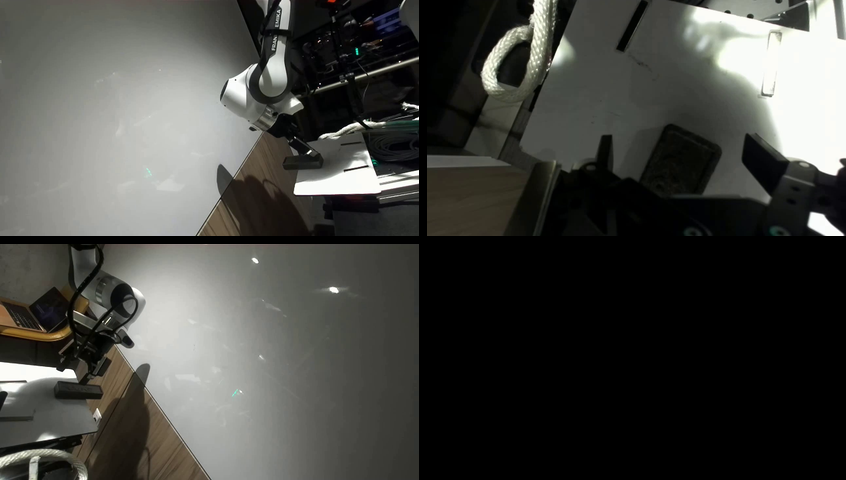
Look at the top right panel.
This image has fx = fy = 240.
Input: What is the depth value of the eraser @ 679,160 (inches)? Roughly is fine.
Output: 8 inches
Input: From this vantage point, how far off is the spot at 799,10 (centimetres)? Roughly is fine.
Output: 23 centimetres
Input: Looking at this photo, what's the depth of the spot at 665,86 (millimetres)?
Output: 233 millimetres
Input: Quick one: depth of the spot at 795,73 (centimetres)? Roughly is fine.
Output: 21 centimetres
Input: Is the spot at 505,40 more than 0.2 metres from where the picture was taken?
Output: Yes
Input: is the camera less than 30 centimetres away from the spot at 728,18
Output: Yes
